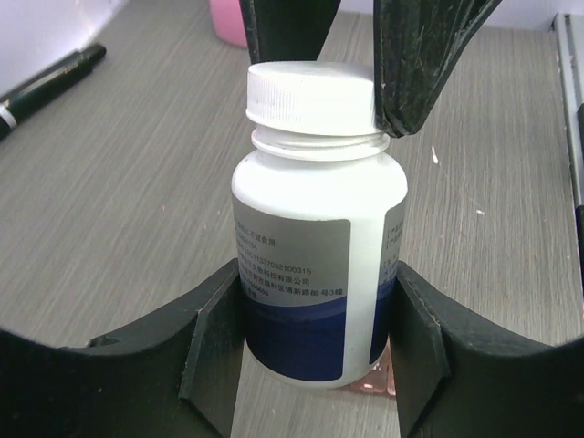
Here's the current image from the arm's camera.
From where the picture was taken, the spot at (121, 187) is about 477 millimeters away.
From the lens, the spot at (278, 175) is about 96 millimeters away.
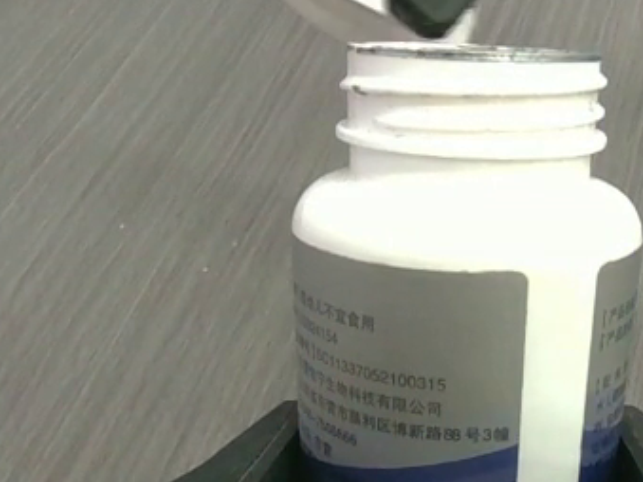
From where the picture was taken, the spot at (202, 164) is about 497 millimeters away.
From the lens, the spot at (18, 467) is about 389 millimeters away.
